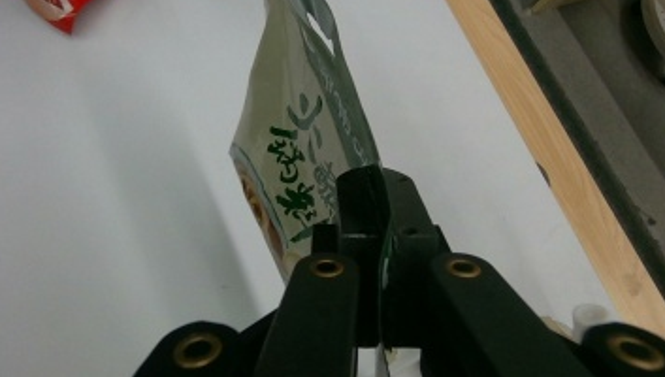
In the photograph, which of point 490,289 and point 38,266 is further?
point 38,266

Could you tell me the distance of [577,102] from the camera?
1373 mm

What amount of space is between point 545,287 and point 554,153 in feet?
0.539

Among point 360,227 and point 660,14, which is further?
point 660,14

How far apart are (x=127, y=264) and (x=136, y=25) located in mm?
199

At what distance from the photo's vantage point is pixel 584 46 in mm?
1470

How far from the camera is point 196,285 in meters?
0.297

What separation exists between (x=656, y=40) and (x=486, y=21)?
1.485 metres

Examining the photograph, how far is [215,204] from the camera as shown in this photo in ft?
1.041

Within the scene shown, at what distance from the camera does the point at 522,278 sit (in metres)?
0.379

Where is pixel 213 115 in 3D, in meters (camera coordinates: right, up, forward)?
(-0.098, 0.060, 0.337)

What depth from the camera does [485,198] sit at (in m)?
0.393

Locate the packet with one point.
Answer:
[302, 127]

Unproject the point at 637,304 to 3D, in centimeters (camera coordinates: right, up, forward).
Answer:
(32.7, -12.4, 43.6)

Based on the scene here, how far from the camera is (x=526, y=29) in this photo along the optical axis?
141.0 cm

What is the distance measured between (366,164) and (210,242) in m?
0.234

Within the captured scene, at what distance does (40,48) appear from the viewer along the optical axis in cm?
31.2

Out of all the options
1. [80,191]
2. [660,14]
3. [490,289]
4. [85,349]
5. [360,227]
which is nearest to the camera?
[490,289]
